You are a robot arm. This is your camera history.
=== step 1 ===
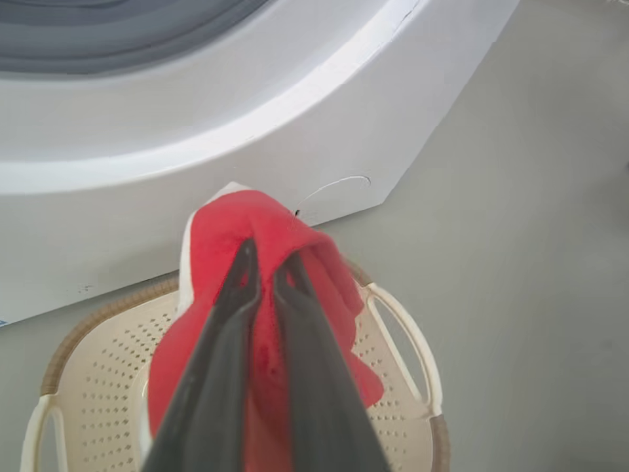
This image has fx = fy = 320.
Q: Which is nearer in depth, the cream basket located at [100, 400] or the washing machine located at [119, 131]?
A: The washing machine
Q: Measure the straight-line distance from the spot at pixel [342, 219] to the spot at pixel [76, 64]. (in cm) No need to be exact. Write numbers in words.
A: Forty-two centimetres
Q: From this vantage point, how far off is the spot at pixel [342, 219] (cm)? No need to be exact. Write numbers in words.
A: Fifty-four centimetres
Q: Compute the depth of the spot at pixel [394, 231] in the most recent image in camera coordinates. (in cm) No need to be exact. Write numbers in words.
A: Fifty-five centimetres
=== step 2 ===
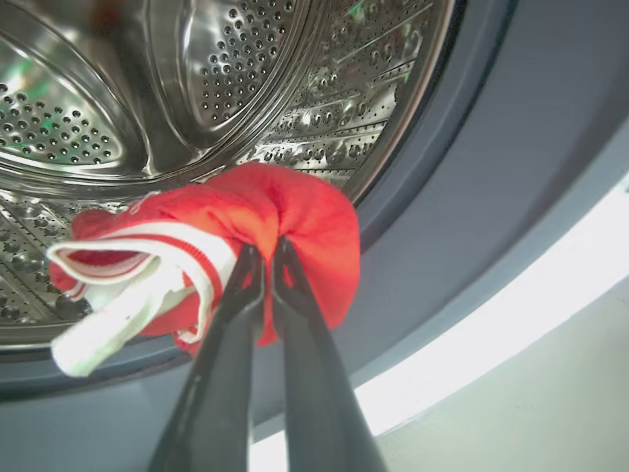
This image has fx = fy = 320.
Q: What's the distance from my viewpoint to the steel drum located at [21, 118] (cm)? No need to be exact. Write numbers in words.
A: Thirty-one centimetres
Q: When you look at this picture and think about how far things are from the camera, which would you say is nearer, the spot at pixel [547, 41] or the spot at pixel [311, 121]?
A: The spot at pixel [547, 41]
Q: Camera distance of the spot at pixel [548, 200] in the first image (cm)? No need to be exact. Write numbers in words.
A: Sixty-four centimetres
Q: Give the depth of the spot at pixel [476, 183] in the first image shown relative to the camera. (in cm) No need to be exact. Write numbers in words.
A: Sixty-three centimetres
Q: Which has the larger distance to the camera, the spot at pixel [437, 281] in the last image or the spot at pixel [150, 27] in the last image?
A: The spot at pixel [150, 27] in the last image
